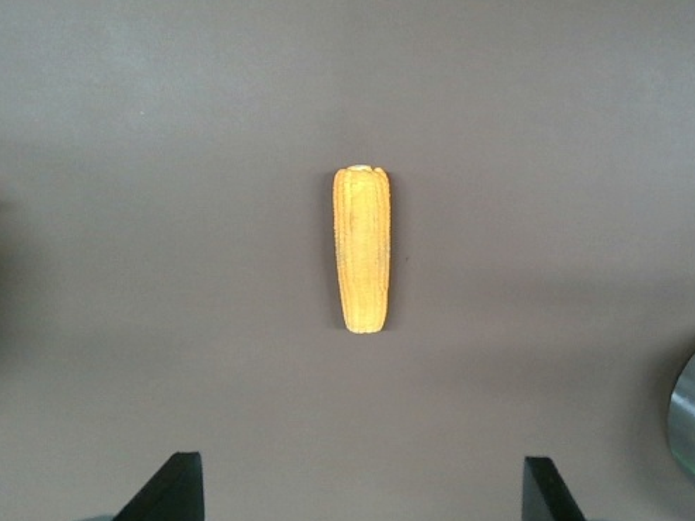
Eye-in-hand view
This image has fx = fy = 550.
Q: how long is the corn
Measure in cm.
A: approx. 15.4cm
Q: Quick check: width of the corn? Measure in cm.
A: approx. 4.8cm
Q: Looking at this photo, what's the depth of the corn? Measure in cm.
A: approx. 47.6cm
